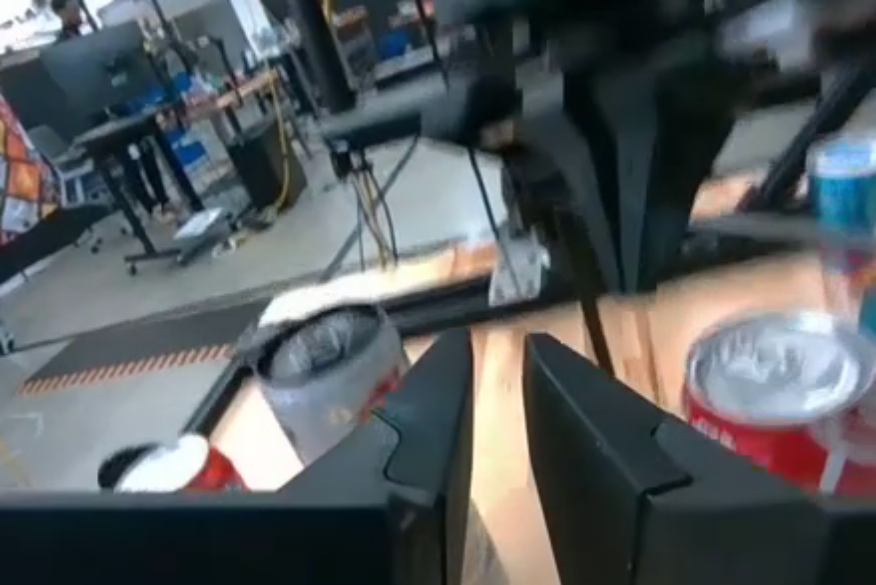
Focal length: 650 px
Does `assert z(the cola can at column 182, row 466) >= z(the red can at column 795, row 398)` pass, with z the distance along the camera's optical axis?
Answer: yes
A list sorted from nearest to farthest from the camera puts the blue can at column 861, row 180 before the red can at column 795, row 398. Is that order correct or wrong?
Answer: wrong
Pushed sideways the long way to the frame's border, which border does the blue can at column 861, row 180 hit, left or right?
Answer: left
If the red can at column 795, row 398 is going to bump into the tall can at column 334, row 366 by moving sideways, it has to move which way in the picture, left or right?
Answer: left
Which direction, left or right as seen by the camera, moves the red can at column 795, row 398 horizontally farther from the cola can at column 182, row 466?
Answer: right
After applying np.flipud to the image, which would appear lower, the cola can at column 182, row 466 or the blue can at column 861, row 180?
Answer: the blue can
